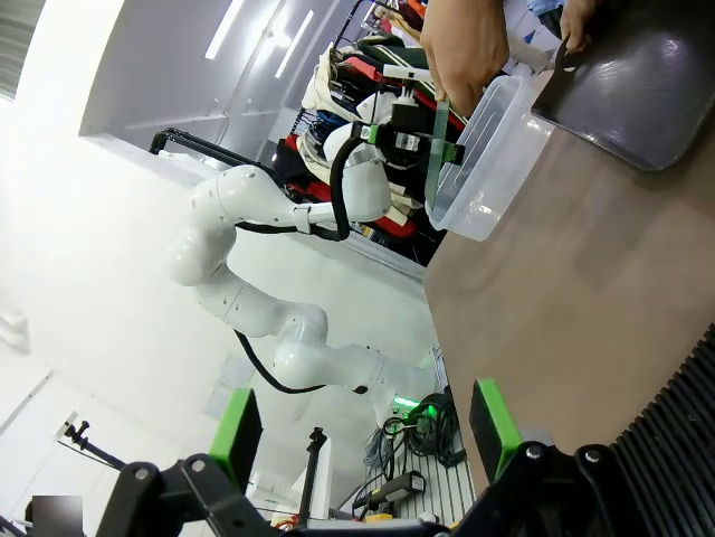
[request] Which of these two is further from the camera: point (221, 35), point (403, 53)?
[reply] point (221, 35)
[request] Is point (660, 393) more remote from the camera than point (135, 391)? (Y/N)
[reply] N
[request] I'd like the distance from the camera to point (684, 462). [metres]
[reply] 0.19 metres
